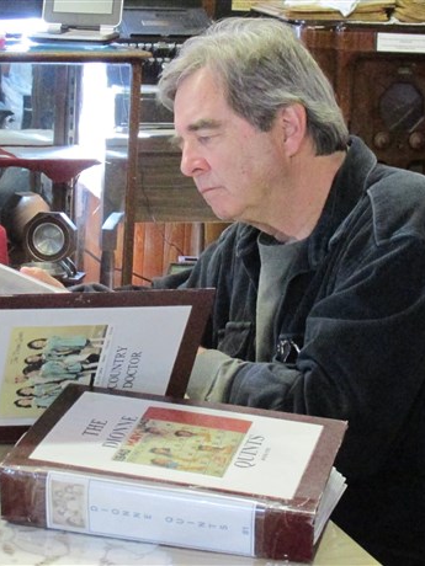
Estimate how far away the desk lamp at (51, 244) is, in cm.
333.4
